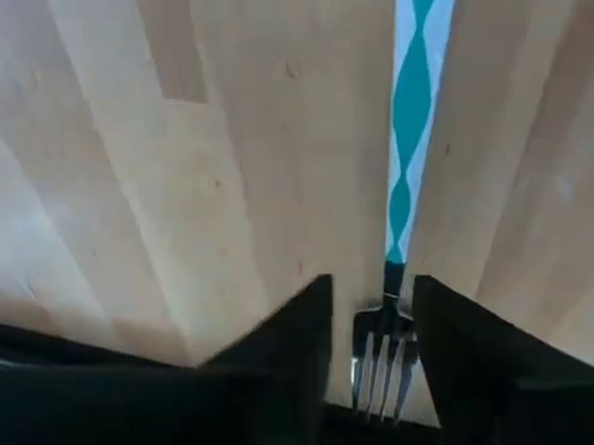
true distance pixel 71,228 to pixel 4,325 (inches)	5.6
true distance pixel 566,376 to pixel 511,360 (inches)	0.3
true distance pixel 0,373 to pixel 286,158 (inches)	3.8
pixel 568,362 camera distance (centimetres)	5.7
